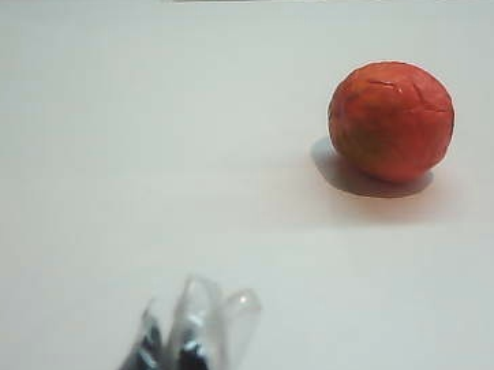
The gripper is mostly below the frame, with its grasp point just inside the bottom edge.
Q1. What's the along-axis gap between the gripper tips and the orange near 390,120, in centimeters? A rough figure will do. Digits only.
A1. 24

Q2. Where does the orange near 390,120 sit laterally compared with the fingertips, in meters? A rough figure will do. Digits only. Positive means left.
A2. -0.10

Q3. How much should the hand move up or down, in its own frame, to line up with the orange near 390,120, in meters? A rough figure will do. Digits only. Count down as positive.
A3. 0.10

